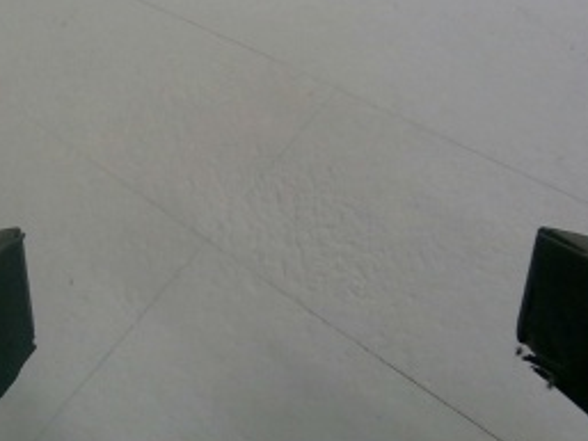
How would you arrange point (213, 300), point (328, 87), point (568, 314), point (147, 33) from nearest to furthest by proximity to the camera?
point (568, 314) < point (213, 300) < point (328, 87) < point (147, 33)

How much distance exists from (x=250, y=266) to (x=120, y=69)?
0.417 feet

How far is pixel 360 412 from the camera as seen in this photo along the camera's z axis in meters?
0.17

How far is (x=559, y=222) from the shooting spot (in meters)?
0.20

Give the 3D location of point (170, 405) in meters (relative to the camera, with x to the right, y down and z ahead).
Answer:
(-0.042, 0.063, 0.166)

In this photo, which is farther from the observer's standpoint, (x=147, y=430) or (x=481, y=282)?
(x=481, y=282)

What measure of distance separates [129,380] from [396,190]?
12.4 centimetres

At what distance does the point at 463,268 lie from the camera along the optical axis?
189 mm

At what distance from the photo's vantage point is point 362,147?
0.21m

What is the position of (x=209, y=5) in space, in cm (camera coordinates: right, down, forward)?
(-4.5, -11.5, 25.9)

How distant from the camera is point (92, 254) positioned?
0.630ft

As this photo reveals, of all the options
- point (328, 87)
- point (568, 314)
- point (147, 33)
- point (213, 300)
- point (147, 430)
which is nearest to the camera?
point (568, 314)

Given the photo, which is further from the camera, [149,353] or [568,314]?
[149,353]

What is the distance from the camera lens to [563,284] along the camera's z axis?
8.9 centimetres

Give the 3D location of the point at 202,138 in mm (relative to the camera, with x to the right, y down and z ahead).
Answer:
(-41, -37, 218)

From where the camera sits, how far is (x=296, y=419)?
0.539ft

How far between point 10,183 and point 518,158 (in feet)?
0.71

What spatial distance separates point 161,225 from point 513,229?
0.14 m

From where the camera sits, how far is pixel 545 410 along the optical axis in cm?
16.7

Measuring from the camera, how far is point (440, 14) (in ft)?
0.82

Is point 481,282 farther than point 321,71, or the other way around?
point 321,71

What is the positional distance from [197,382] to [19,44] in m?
0.21

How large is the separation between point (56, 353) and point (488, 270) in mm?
160
